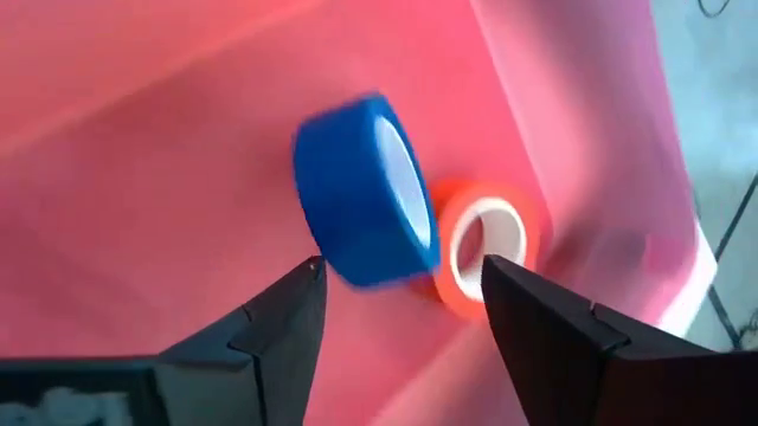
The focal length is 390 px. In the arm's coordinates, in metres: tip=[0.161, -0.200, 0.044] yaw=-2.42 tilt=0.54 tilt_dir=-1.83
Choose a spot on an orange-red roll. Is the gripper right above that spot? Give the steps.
Orange-red roll: at (480, 243)
Going straight down, the gripper lands at: (404, 273)
Error right in the picture ≈ 0.073 m
Error up in the picture ≈ -0.003 m
Picture right, in the arm's axes = (cos(yaw), sin(yaw)) = (cos(-2.42), sin(-2.42)) = (-0.751, -0.661)
Picture up, in the arm's axes = (-sin(yaw), cos(yaw)) = (0.661, -0.751)
Move = error right × picture right + error up × picture up = 0.073 × (-0.751, -0.661) + (-0.003) × (0.661, -0.751) = (-0.057, -0.046) m
New position = tip + move = (0.161, -0.200) + (-0.057, -0.046) = (0.104, -0.246) m
Length of the move = √((-0.057)² + (-0.046)²) = 0.073 m
Lined up (within 0.02 m)? 0.073 ≥ 0.02, so no
